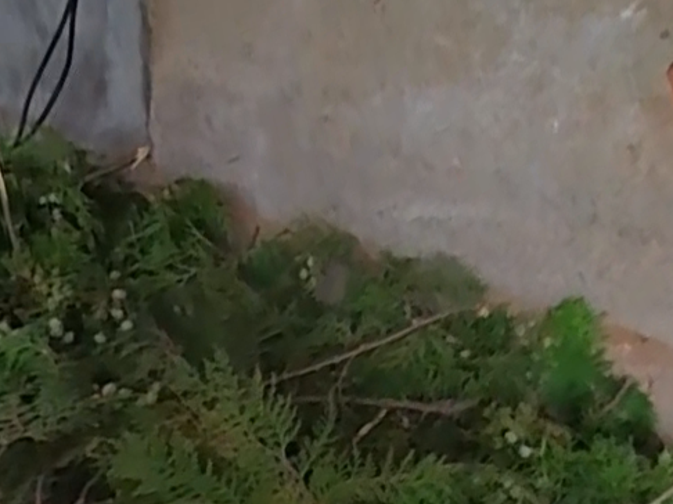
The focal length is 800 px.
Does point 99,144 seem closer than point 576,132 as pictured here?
No

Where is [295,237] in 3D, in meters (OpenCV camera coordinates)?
(-0.057, -0.020, 1.120)

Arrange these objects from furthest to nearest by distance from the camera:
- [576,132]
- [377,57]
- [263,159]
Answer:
1. [263,159]
2. [377,57]
3. [576,132]

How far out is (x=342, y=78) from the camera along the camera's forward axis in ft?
3.718

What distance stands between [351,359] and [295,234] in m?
0.311

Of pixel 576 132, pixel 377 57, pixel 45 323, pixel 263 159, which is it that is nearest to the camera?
pixel 45 323

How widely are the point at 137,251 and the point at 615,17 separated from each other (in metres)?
0.653

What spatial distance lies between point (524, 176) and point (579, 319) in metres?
0.191

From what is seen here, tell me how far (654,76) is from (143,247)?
0.654 metres

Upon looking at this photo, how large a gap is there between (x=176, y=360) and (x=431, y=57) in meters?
0.507

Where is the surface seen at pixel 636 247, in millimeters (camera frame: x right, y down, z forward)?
(358, -6, 944)

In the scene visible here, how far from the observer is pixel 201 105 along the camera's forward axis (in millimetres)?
1224

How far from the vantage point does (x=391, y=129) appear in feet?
3.640

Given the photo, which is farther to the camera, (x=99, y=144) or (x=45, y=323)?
(x=99, y=144)

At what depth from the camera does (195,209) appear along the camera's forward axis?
113.7 centimetres

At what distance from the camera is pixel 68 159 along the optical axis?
110.1 centimetres

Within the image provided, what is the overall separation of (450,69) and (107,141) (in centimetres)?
63.4

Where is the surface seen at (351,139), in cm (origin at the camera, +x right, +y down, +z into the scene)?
(2.2, -16.7, 118.4)

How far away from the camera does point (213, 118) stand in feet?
3.870

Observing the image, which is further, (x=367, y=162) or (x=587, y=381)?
(x=367, y=162)

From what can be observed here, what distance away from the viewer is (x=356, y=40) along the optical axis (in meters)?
1.089

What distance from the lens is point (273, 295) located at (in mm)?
1035

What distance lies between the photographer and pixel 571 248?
3.285 ft
